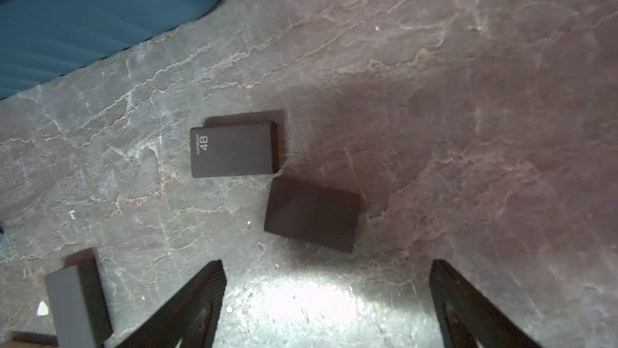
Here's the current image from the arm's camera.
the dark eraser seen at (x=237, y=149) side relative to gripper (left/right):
Left
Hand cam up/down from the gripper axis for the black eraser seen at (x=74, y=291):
Down
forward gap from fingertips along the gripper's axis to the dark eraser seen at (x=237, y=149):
4.1cm
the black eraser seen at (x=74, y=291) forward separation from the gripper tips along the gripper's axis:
1.8cm
